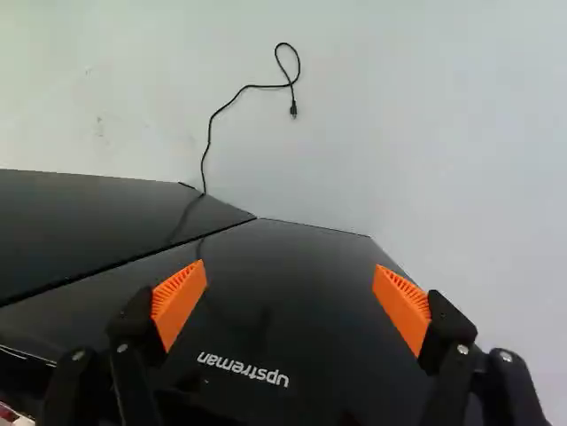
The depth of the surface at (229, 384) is 14 cm.
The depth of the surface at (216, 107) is 92 cm.
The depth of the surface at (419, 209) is 83 cm.
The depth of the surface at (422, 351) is 12 cm.
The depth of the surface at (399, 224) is 85 cm.
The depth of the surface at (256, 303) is 23 cm.
